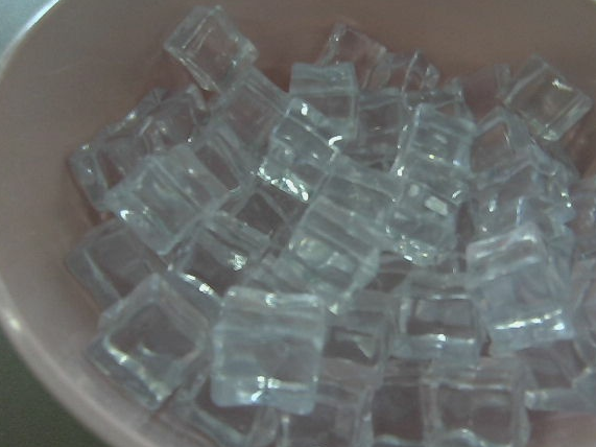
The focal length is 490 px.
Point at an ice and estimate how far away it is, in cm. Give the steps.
Position in the image: (207, 43)
Edges: (188, 69), (234, 26)
Apparent span = sqrt((234 - 188)^2 + (69 - 26)^2) = 63 px
True span ≈ 2.3 cm
Distance from the camera = focal length * true span / apparent span = 490 * 2.3 / 63 = 17.9 cm
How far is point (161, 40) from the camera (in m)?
0.17
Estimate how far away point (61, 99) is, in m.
0.14
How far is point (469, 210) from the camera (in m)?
0.16
